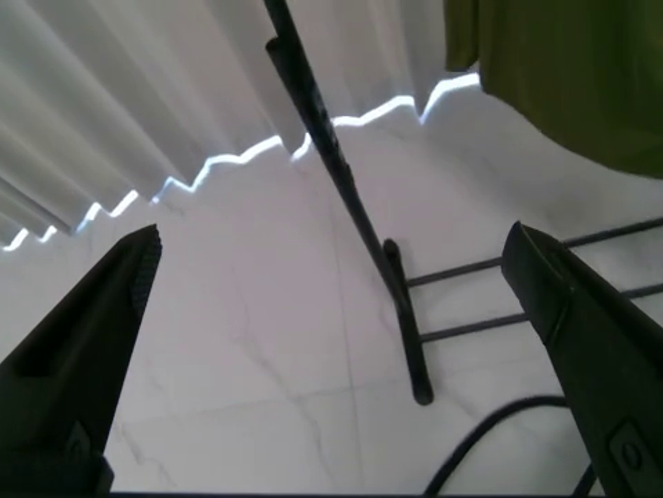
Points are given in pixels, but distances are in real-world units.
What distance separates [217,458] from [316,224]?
650 mm

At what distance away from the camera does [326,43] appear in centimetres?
121.4

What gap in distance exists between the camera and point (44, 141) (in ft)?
4.225

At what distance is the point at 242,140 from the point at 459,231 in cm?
74.0

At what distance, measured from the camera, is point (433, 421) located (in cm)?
94.2

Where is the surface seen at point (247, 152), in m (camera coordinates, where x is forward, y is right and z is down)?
(1.472, -0.278, -0.317)

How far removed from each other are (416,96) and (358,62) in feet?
0.635

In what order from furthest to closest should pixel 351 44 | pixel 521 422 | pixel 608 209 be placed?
1. pixel 351 44
2. pixel 608 209
3. pixel 521 422

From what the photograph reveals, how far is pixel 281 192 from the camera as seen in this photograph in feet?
4.478

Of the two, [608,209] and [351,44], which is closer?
[608,209]

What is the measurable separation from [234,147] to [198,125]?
13.6 centimetres

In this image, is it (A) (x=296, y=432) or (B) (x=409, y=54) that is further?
(B) (x=409, y=54)

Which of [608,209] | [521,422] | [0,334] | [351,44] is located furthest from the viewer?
[0,334]

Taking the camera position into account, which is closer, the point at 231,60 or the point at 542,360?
the point at 542,360

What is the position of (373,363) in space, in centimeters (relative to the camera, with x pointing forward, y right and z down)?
(103.9, 9.4, 26.1)

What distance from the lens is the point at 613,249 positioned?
1.004m

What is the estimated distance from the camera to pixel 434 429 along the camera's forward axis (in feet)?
3.064

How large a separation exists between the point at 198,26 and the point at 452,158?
0.745 metres

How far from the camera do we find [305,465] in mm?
966

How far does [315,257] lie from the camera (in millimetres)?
1222

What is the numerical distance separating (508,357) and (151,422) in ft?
2.853

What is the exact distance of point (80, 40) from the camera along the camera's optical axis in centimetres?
106.6

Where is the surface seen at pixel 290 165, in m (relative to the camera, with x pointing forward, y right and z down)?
(1.404, -0.130, -0.261)
